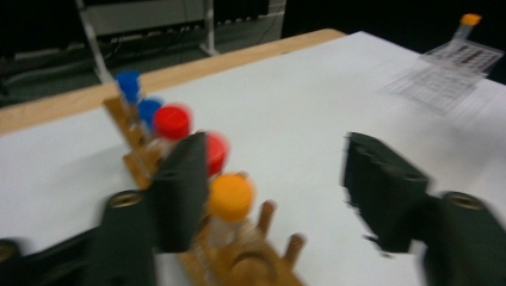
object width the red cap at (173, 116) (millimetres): 22
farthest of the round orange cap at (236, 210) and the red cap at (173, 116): red cap
